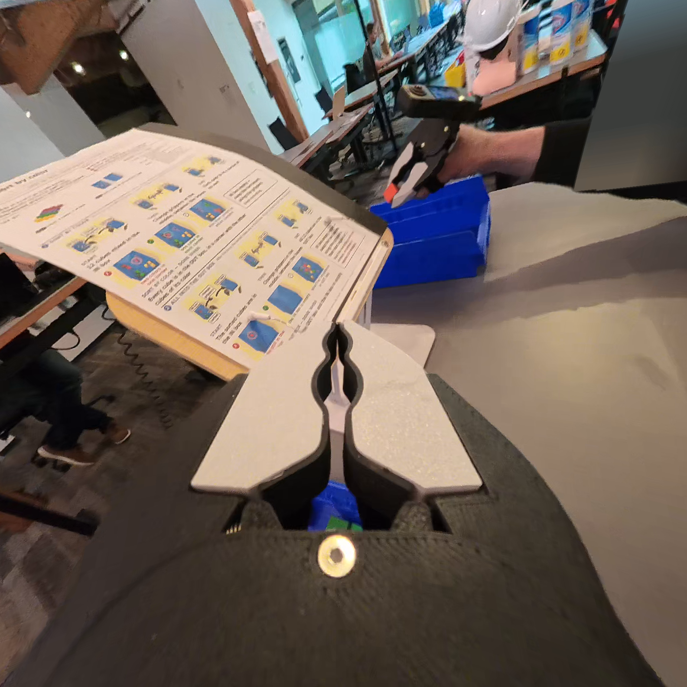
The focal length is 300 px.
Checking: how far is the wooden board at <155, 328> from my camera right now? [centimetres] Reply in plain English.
Along the camera's viewing axis, the wooden board at <155, 328> is 28.2 centimetres out.
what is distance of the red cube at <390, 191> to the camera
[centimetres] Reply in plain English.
Along the camera's viewing axis, the red cube at <390, 191> is 56.1 centimetres out.
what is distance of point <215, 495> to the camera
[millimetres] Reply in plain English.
Looking through the camera, point <215, 495> is about 61 millimetres away.
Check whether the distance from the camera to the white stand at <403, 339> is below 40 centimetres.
No
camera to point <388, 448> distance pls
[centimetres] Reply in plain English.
Point <388, 448> sits 7.1 centimetres from the camera.
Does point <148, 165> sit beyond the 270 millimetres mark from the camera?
Yes
